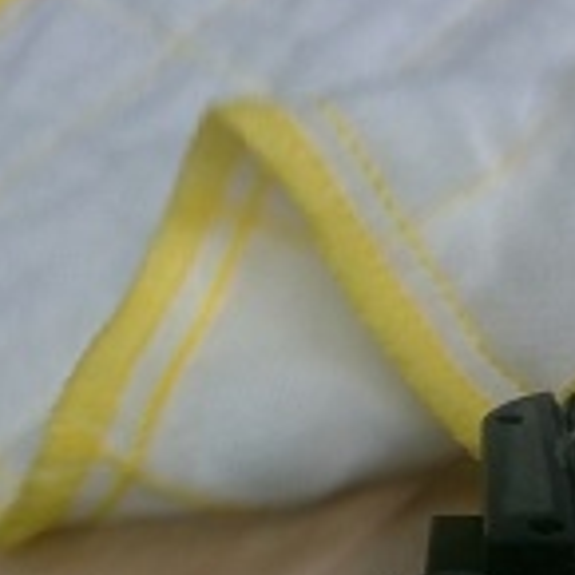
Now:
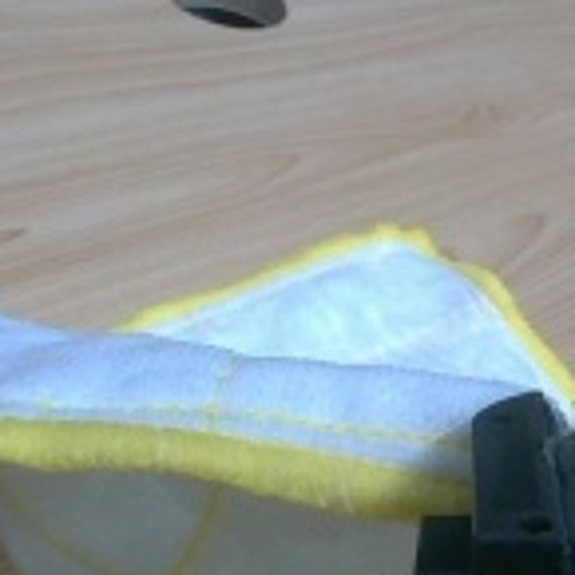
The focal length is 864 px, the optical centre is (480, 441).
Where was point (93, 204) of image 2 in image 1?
out of view
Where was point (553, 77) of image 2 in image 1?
out of view
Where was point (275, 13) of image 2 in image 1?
out of view
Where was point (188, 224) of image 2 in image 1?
out of view
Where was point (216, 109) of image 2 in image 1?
out of view
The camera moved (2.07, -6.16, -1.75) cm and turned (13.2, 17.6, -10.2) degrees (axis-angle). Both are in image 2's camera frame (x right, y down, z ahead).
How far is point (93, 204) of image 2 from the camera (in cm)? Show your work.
Same point in image 1: out of view, so can't triangulate
Depth by eye ≈ 25.8 cm
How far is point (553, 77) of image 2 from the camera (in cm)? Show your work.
Same point in image 1: out of view, so can't triangulate
Depth by eye ≈ 40.4 cm
